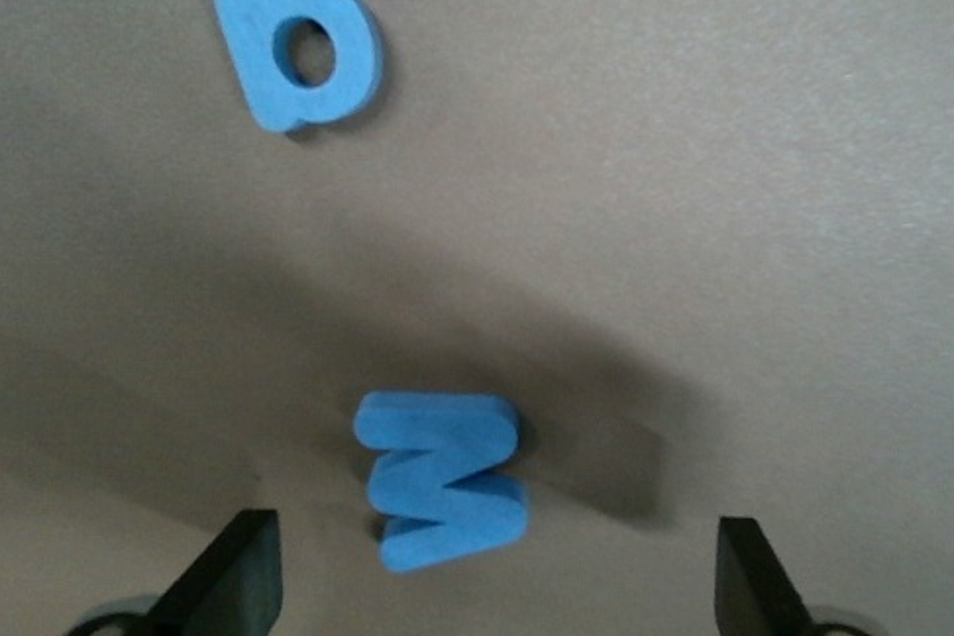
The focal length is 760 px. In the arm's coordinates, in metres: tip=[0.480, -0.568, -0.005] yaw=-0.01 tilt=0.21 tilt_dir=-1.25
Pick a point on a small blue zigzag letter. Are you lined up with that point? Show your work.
Small blue zigzag letter: pixel (440, 479)
Spot straight below the gripper: (500, 550)
Error right in the image ~ -0.011 m
Error up in the image ~ 0.023 m
Image right, in the arm's axes = (cos(yaw), sin(yaw)) = (cos(-0.01), sin(-0.01)) = (1.000, -0.010)
Image up, in the arm's axes = (-sin(yaw), cos(yaw)) = (0.010, 1.000)
Move = error right * image right + error up * image up = -0.011 * (1.000, -0.010) + 0.023 * (0.010, 1.000) = (-0.011, 0.023) m
Target = tip + move = (0.480, -0.568) + (-0.011, 0.023) = (0.469, -0.545) m
Distance to move = sqrt((-0.011)**2 + 0.023**2) = 0.025 m
Lined up (within 0.02 m)? 0.025 >= 0.02, so no
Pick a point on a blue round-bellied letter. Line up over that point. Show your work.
Blue round-bellied letter: pixel (297, 24)
Spot straight below the gripper: (500, 550)
Error right in the image ~ -0.031 m
Error up in the image ~ 0.110 m
Image right, in the arm's axes = (cos(yaw), sin(yaw)) = (cos(-0.01), sin(-0.01)) = (1.000, -0.010)
Image up, in the arm's axes = (-sin(yaw), cos(yaw)) = (0.010, 1.000)
Move = error right * image right + error up * image up = -0.031 * (1.000, -0.010) + 0.110 * (0.010, 1.000) = (-0.030, 0.110) m
Target = tip + move = (0.480, -0.568) + (-0.030, 0.110) = (0.450, -0.458) m
Distance to move = sqrt((-0.030)**2 + 0.110**2) = 0.114 m
Lined up before the move (within 0.02 m)? 0.114 >= 0.02, so no
